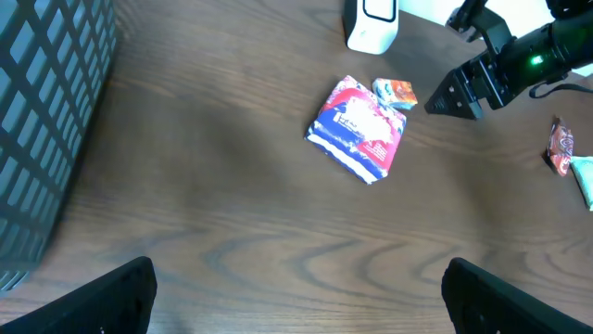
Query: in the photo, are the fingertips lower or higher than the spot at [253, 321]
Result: higher
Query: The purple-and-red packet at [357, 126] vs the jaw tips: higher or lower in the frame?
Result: higher
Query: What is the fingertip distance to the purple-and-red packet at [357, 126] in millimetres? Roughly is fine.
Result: 376 mm
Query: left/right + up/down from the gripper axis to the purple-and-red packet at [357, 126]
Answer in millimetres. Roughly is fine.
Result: right 88 mm / down 71 mm
